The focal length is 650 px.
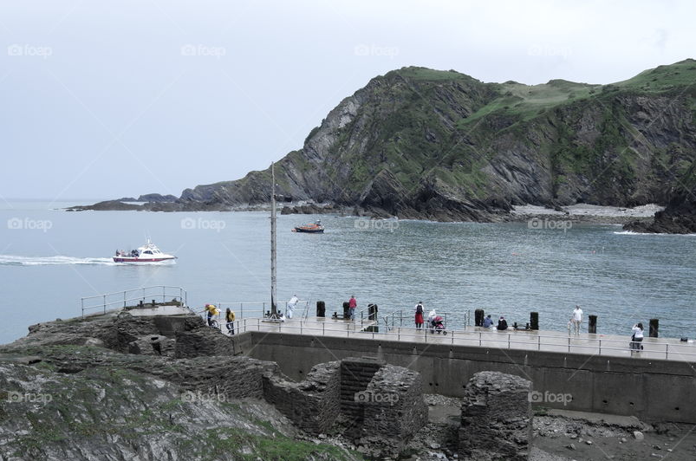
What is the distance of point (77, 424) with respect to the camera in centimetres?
1538

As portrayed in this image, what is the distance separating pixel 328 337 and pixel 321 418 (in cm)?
858

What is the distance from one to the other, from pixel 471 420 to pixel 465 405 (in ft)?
1.67

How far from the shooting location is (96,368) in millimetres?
19544

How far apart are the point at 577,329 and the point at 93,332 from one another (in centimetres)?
2361

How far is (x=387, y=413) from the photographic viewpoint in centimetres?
2230

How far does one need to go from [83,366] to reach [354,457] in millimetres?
8995

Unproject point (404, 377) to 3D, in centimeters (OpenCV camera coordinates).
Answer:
(203, 529, 2318)

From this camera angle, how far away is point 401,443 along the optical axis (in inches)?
871

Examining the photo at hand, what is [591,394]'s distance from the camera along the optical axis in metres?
27.1

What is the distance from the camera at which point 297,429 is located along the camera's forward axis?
22846 millimetres

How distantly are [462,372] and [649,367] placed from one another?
778 centimetres

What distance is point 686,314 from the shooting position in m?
59.4

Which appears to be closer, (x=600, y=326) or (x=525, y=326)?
(x=525, y=326)

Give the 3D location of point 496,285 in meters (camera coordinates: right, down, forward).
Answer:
(17.40, 6.48, 75.60)

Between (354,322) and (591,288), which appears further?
(591,288)

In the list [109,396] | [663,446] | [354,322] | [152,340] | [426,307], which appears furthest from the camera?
[426,307]

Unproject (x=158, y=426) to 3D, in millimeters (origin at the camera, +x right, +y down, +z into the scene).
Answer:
(-4869, 5045, 16636)

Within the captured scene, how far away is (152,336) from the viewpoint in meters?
30.0

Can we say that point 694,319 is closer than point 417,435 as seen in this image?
No

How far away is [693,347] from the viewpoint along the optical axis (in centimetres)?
2818

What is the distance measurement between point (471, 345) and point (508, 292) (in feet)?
139

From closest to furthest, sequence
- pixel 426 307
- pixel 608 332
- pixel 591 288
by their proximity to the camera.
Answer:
pixel 608 332 → pixel 426 307 → pixel 591 288
